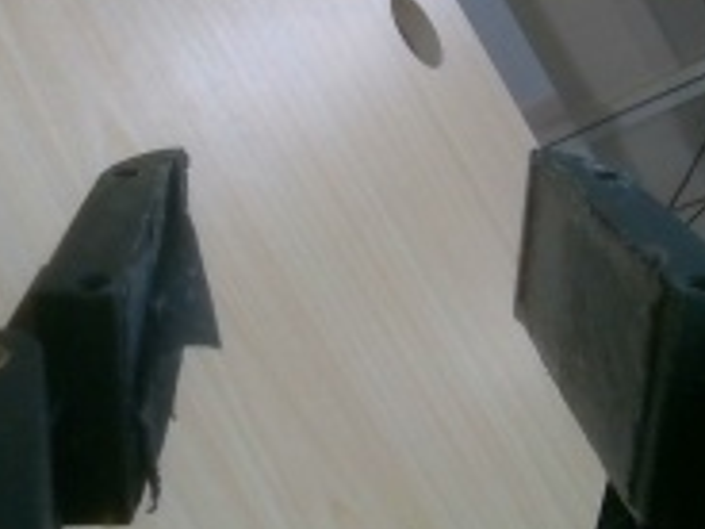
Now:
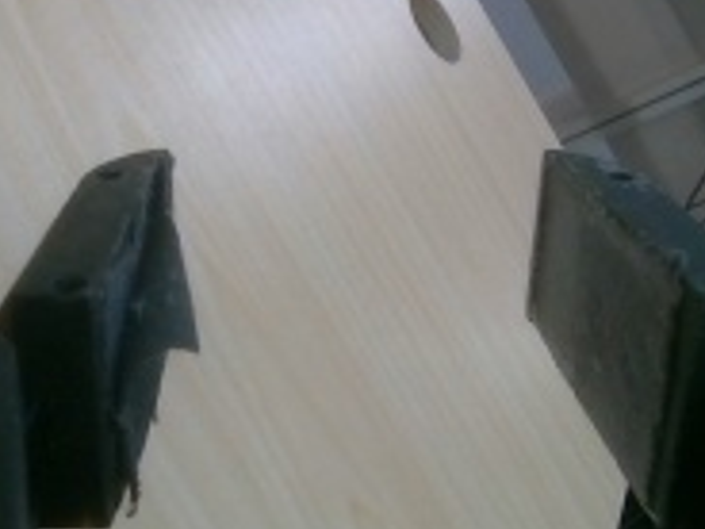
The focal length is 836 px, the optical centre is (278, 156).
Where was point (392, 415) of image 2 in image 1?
[372, 415]
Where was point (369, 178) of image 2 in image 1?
[351, 180]
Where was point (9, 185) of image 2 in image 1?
out of view
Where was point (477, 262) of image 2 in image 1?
[457, 264]
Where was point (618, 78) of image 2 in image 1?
[600, 84]
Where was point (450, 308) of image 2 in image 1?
[430, 310]
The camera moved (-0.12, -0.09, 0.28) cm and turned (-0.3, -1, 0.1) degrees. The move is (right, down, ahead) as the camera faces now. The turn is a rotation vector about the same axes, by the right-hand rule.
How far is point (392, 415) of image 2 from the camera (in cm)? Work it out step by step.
In image 1: (372, 415)
Lens distortion: small
With the camera's turn undone = (372, 415) rotated by (0.3, 1, -0.1) degrees = (387, 411)
Parallax in x = 387 - 392 = -5 px, too small to triangulate
Estimated depth ~ 30.8 cm
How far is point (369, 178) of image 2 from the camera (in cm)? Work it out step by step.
In image 1: (351, 180)
Lens distortion: small
With the camera's turn undone = (351, 180) rotated by (0.3, 1, -0.1) degrees = (366, 176)
Parallax in x = 366 - 369 = -3 px, too small to triangulate
Estimated depth ~ 36.4 cm
